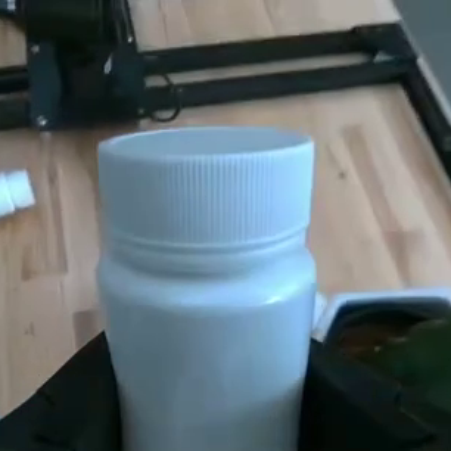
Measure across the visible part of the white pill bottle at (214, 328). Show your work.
True size ≈ 3.5 cm
Edge pixels: (105, 328), (311, 328)
Size in pixels = 311 - 105 = 206 px
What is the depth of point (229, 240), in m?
0.069
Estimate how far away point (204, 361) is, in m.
0.075
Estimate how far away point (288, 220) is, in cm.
7.2
